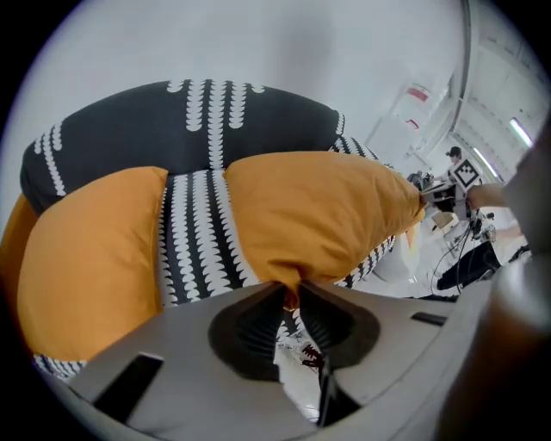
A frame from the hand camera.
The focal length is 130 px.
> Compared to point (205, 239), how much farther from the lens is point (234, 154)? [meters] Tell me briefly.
My estimate is 0.163 meters.
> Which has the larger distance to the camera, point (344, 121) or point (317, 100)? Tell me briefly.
It would be point (344, 121).
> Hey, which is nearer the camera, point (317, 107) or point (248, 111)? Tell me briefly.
I'd say point (248, 111).
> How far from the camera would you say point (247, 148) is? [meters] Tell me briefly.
I'd say 0.432 meters.
